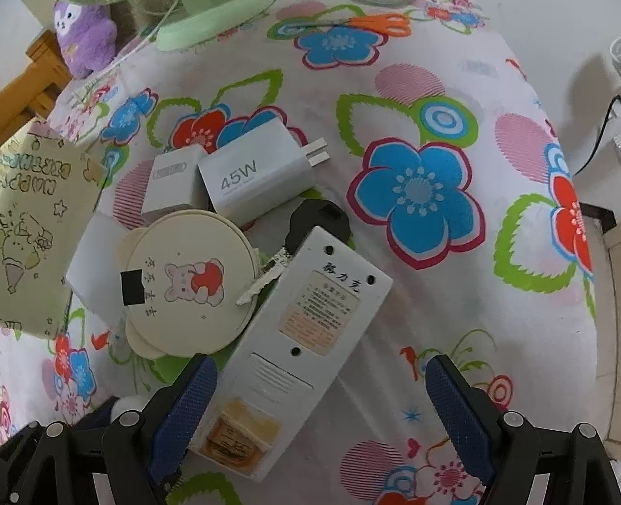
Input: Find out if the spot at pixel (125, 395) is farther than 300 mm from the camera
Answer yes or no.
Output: No
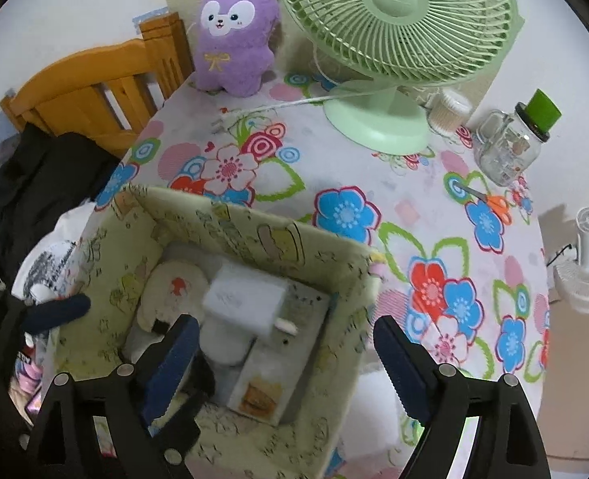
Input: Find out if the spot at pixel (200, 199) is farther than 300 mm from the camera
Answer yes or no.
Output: No
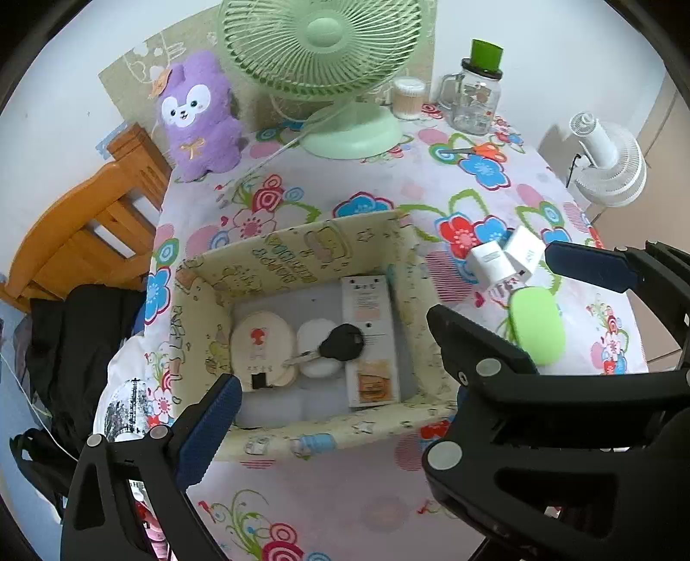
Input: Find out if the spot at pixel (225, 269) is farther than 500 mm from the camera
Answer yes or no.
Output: No
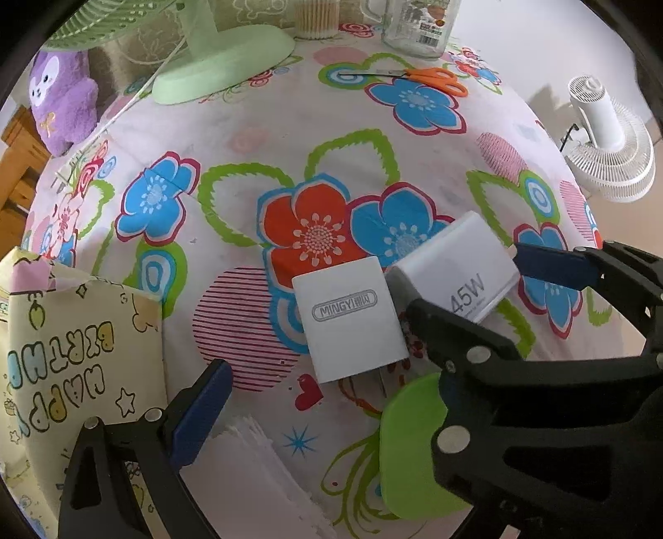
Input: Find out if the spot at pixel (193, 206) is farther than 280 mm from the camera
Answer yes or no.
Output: No
